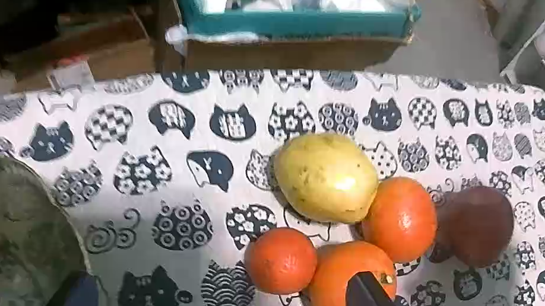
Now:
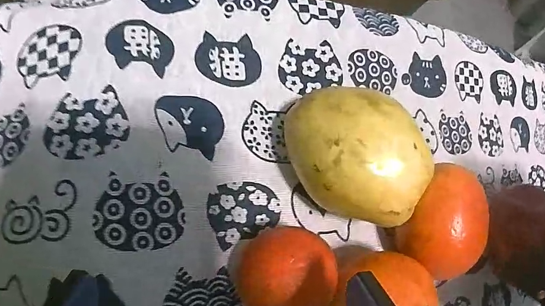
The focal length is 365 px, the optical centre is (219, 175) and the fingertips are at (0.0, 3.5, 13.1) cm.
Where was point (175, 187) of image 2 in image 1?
[204, 209]
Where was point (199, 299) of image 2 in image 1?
[225, 280]
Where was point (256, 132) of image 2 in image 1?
[256, 171]
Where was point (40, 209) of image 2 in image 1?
[114, 229]
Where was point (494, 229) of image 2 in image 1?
[450, 224]
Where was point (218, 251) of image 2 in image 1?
[235, 249]
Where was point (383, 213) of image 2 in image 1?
[342, 213]
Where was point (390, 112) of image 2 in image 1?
[340, 146]
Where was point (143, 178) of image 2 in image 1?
[184, 204]
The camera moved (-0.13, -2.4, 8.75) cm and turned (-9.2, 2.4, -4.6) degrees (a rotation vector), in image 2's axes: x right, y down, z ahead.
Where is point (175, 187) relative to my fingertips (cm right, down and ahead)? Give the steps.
Same point in image 1: (204, 209)
Lens distortion: small
Without the rotation = (204, 209) rotated by (9.2, -2.4, 4.6) degrees = (188, 148)
Disparity in y = 148 - 187 = -39 px
Pixels from centre = 148 - 175 = -27 px
Depth = (focal length * move down - pixels from centre * move ahead) / disparity = (365 * (-2.4) - (-27) * 8.75) / (-39) = (-876 - (-236.25)) / (-39) = -639.75 / (-39) = 16.4 cm
Right of the camera = (x - centre x) * depth / focal length = (175 - 219) * 16.4 / 365 = -2.0 cm
Down from the camera = (y - centre y) * depth / focal length = (187 - 175) * 16.4 / 365 = 0.5 cm
From the fingertips = (right, down, depth) - fingertips = (-2.0, 0.5, 16.4) - (0.0, 3.5, 13.1) = (-2.0, -3.0, 3.3) cm
Would closing now pinch that exact spot? no
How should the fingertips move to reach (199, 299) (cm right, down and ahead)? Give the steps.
Same point in image 1: (225, 280)
Lens distortion: small
Without the rotation = (225, 280) rotated by (9.2, -2.4, 4.6) degrees = (204, 218)
Disparity in y = 218 - 299 = -81 px
Pixels from centre = 218 - 175 = 43 px
Depth = (focal length * move down - pixels from centre * move ahead) / disparity = (365 * (-2.4) - 43 * 8.75) / (-81) = (-876 - 376.25) / (-81) = -1252.25 / (-81) = 15.5 cm
Right of the camera ~ -0.9 cm
Down from the camera ~ 5.4 cm
From the fingertips = (right, down, depth) - fingertips = (-0.9, 5.4, 15.5) - (0.0, 3.5, 13.1) = (-0.9, 1.9, 2.4) cm
Would closing now pinch that exact spot? no
